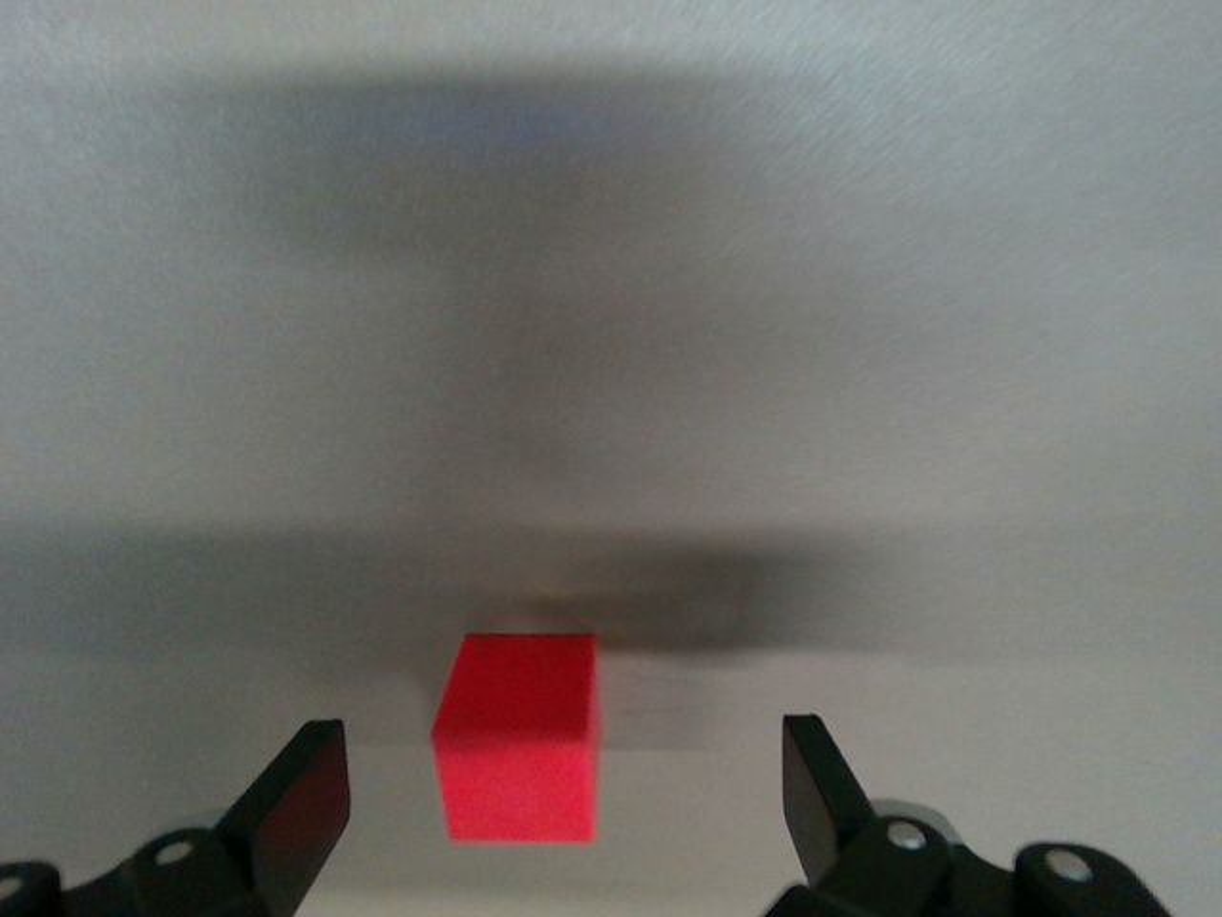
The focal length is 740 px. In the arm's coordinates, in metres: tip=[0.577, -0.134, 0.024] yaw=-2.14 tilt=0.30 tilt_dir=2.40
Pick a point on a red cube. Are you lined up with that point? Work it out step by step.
Red cube: pixel (520, 767)
Where the gripper would land: (568, 724)
Offset right in the picture ≈ -0.011 m
Offset up in the picture ≈ -0.007 m
Picture right, in the arm's axes = (cos(yaw), sin(yaw)) = (cos(-2.14), sin(-2.14)) = (-0.539, -0.842)
Picture up, in the arm's axes = (-sin(yaw), cos(yaw)) = (0.842, -0.539)
Move = offset right * picture right + offset up * picture up = -0.011 * (-0.539, -0.842) + (-0.007) * (0.842, -0.539) = (0.000, 0.013) m
Goal = tip + move = (0.577, -0.134) + (0.000, 0.013) = (0.577, -0.121) m
Distance to move = sqrt(0.000^2 + 0.013^2) = 0.013 m
Lined up (within 0.02 m)? 0.013 < 0.02, so yes
